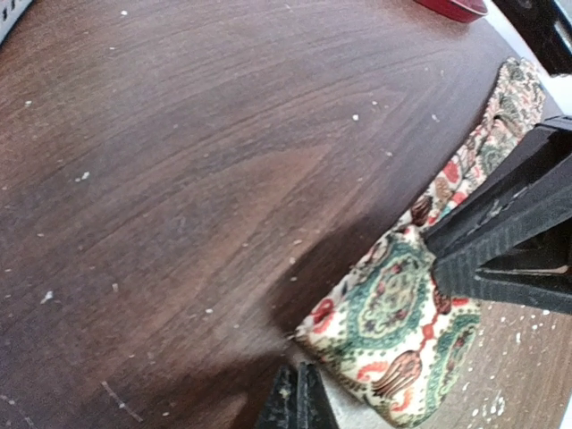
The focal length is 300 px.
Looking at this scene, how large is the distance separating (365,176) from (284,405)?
10.4cm

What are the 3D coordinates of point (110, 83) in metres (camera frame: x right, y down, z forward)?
(-0.086, -0.065, 0.112)

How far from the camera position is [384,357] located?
8.2cm

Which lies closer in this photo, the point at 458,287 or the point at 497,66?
the point at 458,287

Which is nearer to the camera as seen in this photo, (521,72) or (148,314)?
(148,314)

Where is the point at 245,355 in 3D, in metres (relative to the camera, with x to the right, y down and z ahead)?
(-0.017, 0.045, 0.095)

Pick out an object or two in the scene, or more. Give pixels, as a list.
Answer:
- tie (393,313)

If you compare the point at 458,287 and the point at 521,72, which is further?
the point at 521,72

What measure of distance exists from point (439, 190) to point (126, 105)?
15.7 cm

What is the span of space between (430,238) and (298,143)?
7.0 centimetres

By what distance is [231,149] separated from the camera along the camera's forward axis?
0.394ft

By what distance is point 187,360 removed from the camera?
89mm

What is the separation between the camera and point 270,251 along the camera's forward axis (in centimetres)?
11.1

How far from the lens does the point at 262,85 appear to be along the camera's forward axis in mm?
137

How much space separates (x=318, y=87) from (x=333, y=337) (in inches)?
4.90

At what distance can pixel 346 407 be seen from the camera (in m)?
0.098

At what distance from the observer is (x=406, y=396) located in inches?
3.16

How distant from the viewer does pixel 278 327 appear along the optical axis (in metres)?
0.102
